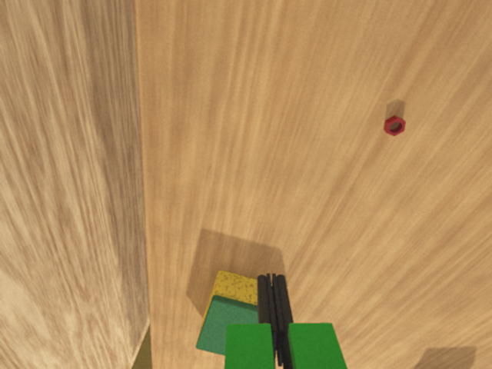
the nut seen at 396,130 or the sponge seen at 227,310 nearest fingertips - the nut
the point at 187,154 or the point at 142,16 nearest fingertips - the point at 187,154
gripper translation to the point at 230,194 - left 2 centimeters, up 0 centimeters and forward 9 centimeters
